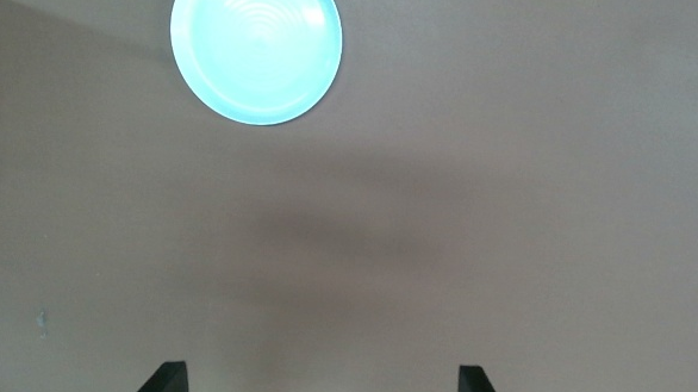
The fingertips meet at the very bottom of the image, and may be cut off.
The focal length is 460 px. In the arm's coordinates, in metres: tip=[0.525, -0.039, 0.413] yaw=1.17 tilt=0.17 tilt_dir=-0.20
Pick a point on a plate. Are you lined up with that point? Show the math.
Plate: pixel (255, 25)
Where the gripper would land: (333, 165)
Error right in the picture ≈ -0.083 m
Error up in the picture ≈ 0.159 m
Picture right, in the arm's axes = (cos(yaw), sin(yaw)) = (cos(1.17), sin(1.17)) = (0.390, 0.921)
Picture up, in the arm's axes = (-sin(yaw), cos(yaw)) = (-0.921, 0.390)
Move = error right × picture right + error up × picture up = -0.083 × (0.390, 0.921) + 0.159 × (-0.921, 0.390) = (-0.179, -0.014) m
Target = tip + move = (0.525, -0.039) + (-0.179, -0.014) = (0.346, -0.053) m
Length of the move = √((-0.179)² + (-0.014)²) = 0.180 m
Lined up (within 0.02 m)? 0.180 ≥ 0.02, so no
